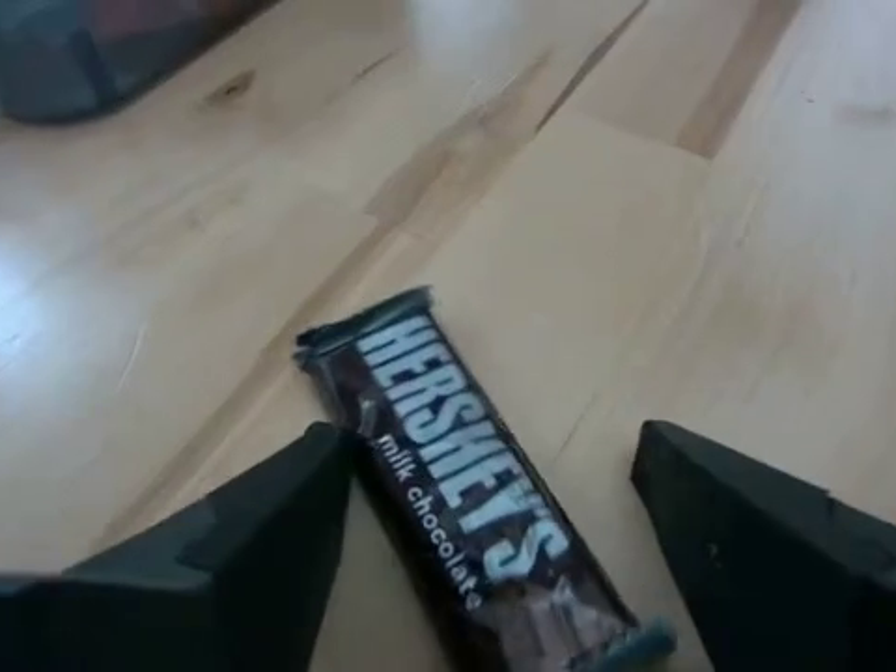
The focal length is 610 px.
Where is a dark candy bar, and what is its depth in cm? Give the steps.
Pixel: (532, 615)
Edge pixels: (402, 553), (528, 463)
Size in the image = √((528 − 402)² + (553 − 463)²) = 155 px
Actual size ≈ 2.2 cm
Depth = focal length × actual size ÷ size in the image = 610 × 2.2 ÷ 155 = 8.7 cm
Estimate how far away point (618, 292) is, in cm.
11.7
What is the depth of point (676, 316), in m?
0.114
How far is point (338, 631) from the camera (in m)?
0.086
